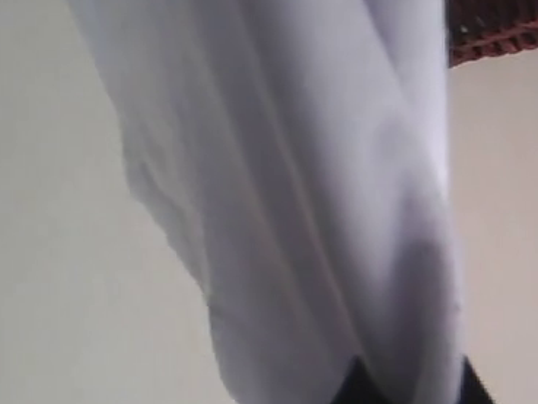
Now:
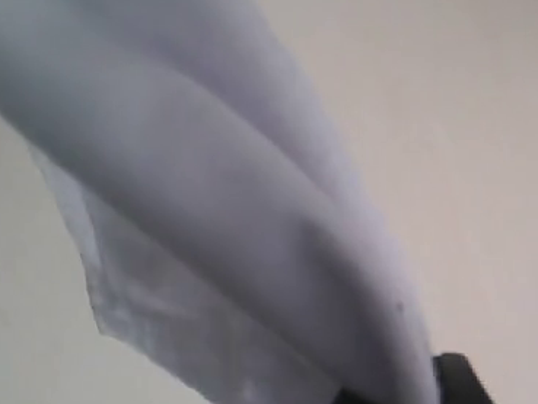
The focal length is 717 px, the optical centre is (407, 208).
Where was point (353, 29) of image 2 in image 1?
[65, 117]
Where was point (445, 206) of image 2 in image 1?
[179, 310]
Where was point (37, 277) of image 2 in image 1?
out of view
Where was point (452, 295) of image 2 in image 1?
out of view
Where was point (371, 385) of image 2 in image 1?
on the gripper
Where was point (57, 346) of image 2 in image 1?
out of view
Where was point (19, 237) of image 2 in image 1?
out of view
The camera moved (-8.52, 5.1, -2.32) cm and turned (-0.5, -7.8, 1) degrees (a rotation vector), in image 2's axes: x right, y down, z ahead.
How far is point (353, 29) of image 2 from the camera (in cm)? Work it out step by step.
In image 1: (65, 117)
Lens distortion: small
Without the rotation = (65, 117) rotated by (0.5, 7.8, -1) degrees = (176, 120)
Disparity in x = 176 − 353 = -177 px
Pixels from centre = 176 − 407 = -231 px
Depth = (focal length × move right − pixels from centre × move ahead) / disparity = (717 × (-8.52) − (-231) × (-2.32)) / (-177) = (-6108.84 − 535.92) / (-177) = -6644.76 / (-177) = 37.5 cm
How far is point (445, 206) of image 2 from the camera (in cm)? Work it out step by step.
In image 1: (179, 310)
Lens distortion: small
Without the rotation = (179, 310) rotated by (0.5, 7.8, -1) degrees = (285, 303)
Disparity in x = 285 − 445 = -160 px
Pixels from centre = 285 − 407 = -122 px
Depth = (focal length × move right − pixels from centre × move ahead) / disparity = (717 × (-8.52) − (-122) × (-2.32)) / (-160) = (-6108.84 − 283.04) / (-160) = -6391.88 / (-160) = 39.9 cm
